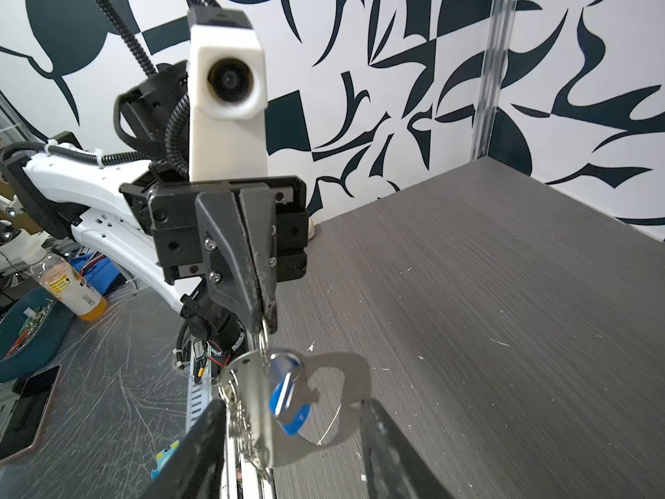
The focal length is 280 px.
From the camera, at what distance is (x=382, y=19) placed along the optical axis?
60.8cm

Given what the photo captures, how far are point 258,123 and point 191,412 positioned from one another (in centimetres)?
46.8

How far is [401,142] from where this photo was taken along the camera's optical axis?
2.591 feet

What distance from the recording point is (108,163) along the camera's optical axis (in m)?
0.287

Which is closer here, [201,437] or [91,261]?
[201,437]

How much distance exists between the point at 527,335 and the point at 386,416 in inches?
18.69

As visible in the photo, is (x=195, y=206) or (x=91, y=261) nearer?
(x=195, y=206)

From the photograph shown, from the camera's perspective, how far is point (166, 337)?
55.0cm

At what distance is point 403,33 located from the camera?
63.9 cm

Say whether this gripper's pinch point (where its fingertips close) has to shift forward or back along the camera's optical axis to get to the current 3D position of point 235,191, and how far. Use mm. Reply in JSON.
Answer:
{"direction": "forward", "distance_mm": 65}

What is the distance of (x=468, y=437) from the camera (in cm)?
37.7

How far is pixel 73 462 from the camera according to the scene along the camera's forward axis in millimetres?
396

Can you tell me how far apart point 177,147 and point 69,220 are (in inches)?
12.48

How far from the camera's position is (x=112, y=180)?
276 millimetres

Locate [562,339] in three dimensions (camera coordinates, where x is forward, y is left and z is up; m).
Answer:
(0.453, -0.328, -0.122)

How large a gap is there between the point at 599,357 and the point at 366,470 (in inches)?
19.69

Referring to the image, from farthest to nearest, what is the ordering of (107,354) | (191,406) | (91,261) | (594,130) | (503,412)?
1. (91,261)
2. (594,130)
3. (107,354)
4. (191,406)
5. (503,412)

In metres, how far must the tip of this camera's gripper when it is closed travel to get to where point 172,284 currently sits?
0.130

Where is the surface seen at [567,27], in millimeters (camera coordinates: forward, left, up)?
(598, -435, 391)

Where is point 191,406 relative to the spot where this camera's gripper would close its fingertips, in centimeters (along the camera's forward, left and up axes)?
(34.8, 22.5, -19.7)

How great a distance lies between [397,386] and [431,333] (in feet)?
0.340

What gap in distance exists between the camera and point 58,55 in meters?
0.436

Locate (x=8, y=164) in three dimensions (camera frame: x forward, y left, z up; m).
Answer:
(0.287, 0.392, 0.097)

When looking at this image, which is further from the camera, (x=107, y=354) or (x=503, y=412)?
(x=107, y=354)

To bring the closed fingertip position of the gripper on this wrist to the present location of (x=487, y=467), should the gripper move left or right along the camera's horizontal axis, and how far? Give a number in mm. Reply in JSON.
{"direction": "right", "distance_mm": 194}

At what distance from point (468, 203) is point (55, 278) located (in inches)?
37.52

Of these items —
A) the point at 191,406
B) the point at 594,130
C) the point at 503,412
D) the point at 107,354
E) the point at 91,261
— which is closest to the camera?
the point at 503,412
